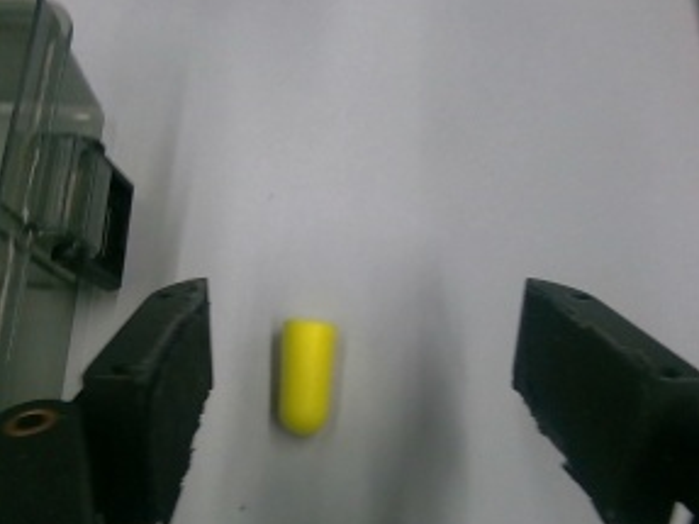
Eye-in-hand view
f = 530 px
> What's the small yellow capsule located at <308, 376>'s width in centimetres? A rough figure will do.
1
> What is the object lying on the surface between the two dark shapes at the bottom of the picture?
A yellow capsule-shaped piece
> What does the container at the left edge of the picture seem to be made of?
It seems to be made of clear plastic.
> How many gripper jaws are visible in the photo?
Two
